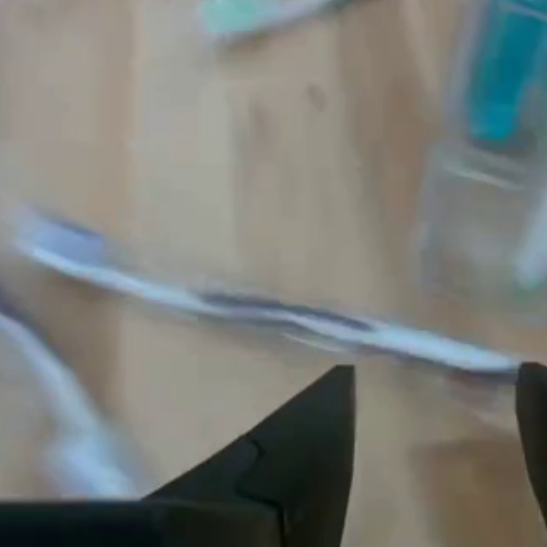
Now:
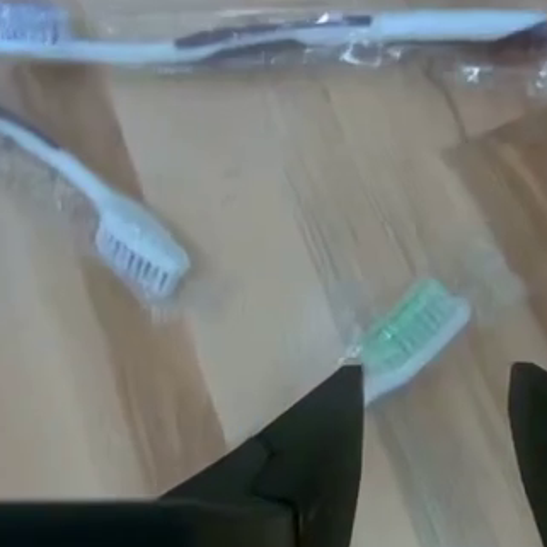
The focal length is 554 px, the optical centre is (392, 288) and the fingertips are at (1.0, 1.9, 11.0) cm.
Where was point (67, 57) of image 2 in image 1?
[95, 278]
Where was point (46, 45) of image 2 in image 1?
[82, 265]
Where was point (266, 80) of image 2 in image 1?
[263, 349]
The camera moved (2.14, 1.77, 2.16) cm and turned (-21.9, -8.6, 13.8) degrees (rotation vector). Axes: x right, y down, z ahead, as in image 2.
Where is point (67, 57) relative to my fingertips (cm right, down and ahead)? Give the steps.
Match in image 1: (95, 278)
Lens distortion: small
With the camera's turn undone = (95, 278) rotated by (21.9, 8.6, -13.8) degrees = (162, 128)
Shift in x = 162 - 67 = 95 px
Pixels from centre = 162 - 392 = -230 px
Depth = (focal length * move right - pixels from centre * move ahead) / shift = (554 * 2.14 - (-230) * 2.16) / 95 = (1185.56 - (-496.8)) / 95 = 1682.36 / 95 = 17.7 cm
Right of the camera ~ -10.5 cm
Down from the camera ~ -7.5 cm
From the fingertips = (right, down, depth) - fingertips = (-10.5, -7.5, 17.7) - (1.0, 1.9, 11.0) = (-11.5, -9.4, 6.7) cm
Between the fingers? no
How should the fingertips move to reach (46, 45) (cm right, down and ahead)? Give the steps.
Match in image 1: (82, 265)
Lens distortion: small
With the camera's turn undone = (82, 265) rotated by (21.9, 8.6, -13.8) degrees = (145, 118)
Shift in x = 145 - 46 = 99 px
Pixels from centre = 145 - 392 = -247 px
Depth = (focal length * move right - pixels from centre * move ahead) / shift = (554 * 2.14 - (-247) * 2.16) / 99 = (1185.56 - (-533.52)) / 99 = 1719.08 / 99 = 17.4 cm
Right of the camera = (x - centre x) * depth / focal length = (46 - 392) * 17.4 / 554 = -10.9 cm
Down from the camera = (y - centre y) * depth / focal length = (45 - 288) * 17.4 / 554 = -7.6 cm
From the fingertips = (right, down, depth) - fingertips = (-10.9, -7.6, 17.4) - (1.0, 1.9, 11.0) = (-11.9, -9.5, 6.4) cm
Between the fingers? no
